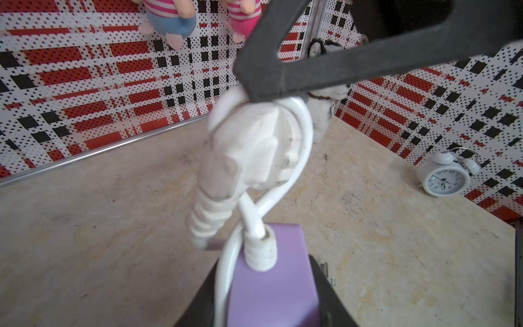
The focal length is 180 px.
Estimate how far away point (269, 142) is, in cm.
6.3
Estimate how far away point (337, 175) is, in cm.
45.5
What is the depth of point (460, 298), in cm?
30.6
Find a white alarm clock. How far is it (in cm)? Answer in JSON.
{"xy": [445, 172], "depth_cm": 41.3}
